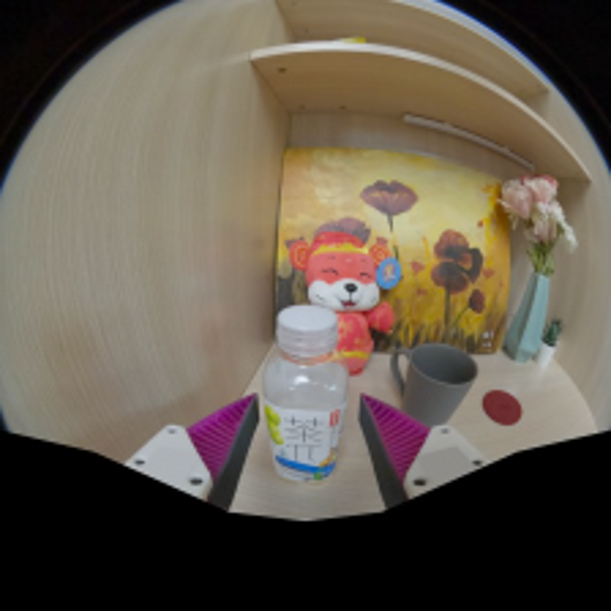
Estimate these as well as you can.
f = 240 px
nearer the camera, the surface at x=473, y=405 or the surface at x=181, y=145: The surface at x=181, y=145.
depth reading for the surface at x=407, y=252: 0.404 m.
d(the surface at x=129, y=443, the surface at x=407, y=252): 0.473 m.
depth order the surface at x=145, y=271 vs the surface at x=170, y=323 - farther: The surface at x=170, y=323.
